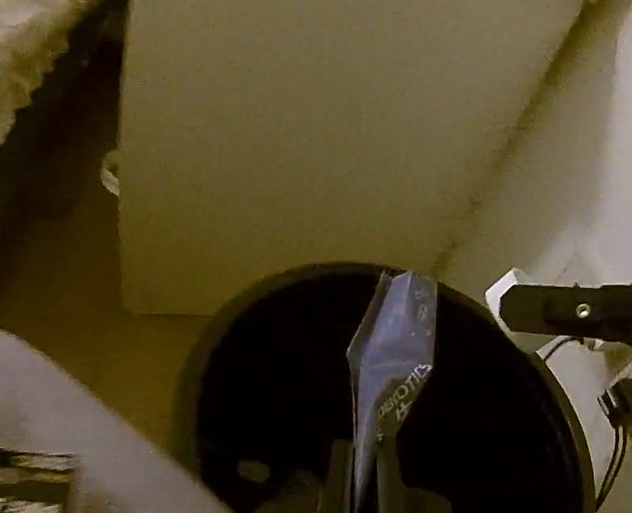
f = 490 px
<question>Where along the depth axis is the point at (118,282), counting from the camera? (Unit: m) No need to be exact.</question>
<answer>0.91</answer>
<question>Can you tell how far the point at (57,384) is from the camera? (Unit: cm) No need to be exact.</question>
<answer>17</answer>
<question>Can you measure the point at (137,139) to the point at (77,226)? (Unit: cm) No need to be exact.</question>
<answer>45</answer>
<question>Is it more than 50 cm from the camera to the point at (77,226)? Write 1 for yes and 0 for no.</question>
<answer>1</answer>
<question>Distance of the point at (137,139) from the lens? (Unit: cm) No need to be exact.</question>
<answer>64</answer>
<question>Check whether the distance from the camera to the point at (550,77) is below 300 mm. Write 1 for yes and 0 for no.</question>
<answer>0</answer>
